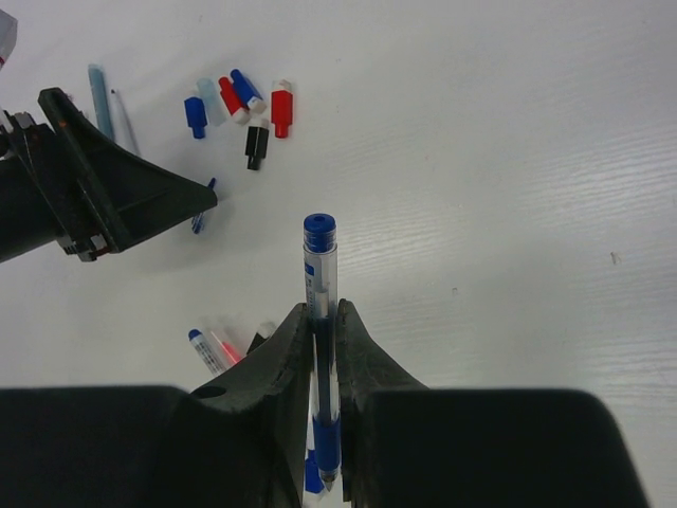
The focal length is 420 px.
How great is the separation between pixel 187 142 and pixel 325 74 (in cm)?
14.2

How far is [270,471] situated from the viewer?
0.198 feet

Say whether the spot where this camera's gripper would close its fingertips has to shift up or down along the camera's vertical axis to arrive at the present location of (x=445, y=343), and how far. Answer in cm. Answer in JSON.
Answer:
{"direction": "down", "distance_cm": 3.8}

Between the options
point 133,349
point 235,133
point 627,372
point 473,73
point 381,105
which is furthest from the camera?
point 133,349

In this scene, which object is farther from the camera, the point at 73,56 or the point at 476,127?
the point at 73,56

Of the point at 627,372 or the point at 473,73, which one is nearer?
the point at 627,372

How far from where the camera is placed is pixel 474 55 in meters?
0.261

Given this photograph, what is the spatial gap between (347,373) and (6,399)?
0.059 m

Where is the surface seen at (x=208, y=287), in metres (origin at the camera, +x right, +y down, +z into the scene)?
(-0.114, 0.027, 0.363)

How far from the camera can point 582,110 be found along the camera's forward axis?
23.7cm

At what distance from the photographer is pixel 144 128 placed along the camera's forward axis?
390 millimetres

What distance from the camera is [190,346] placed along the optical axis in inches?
14.76

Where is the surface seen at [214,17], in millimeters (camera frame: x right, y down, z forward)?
(-107, -202, 350)

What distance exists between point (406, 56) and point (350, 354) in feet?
0.808

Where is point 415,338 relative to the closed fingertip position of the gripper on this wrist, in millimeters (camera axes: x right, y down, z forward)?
(56, 36, 136)

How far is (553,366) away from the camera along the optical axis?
24.8cm

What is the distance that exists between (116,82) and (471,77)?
338 millimetres

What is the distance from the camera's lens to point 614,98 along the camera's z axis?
0.230m

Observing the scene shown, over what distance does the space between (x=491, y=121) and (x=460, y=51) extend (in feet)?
0.165

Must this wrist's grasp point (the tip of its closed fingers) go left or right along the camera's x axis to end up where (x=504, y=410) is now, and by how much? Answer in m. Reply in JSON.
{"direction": "right", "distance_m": 0.018}

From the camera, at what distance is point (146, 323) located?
1.308 ft

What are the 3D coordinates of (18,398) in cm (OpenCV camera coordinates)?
(-2.6, 1.2, 3.4)

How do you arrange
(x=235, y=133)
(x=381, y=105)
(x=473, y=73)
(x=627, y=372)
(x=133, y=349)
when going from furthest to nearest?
1. (x=133, y=349)
2. (x=235, y=133)
3. (x=381, y=105)
4. (x=473, y=73)
5. (x=627, y=372)

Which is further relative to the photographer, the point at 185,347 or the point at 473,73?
the point at 185,347

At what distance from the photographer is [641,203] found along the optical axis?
0.744 feet

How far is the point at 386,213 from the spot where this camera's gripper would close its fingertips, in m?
0.154

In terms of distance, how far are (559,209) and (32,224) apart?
1.023ft
